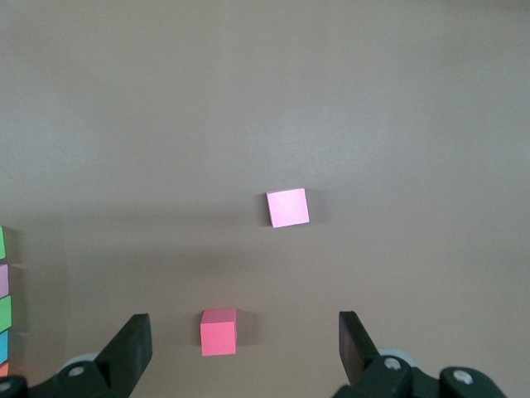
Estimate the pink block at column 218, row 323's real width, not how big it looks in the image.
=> Probably around 62 millimeters.
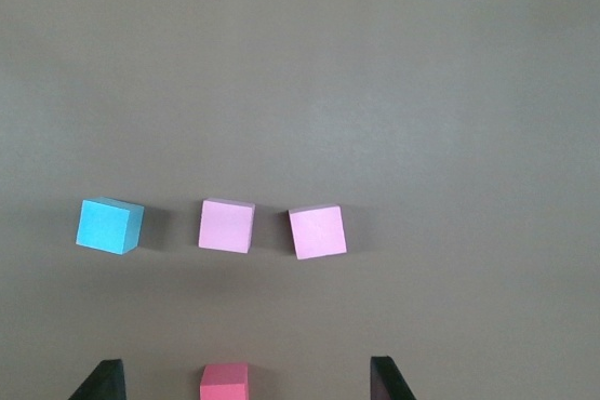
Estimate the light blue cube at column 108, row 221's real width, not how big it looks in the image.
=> Probably around 75 millimeters.
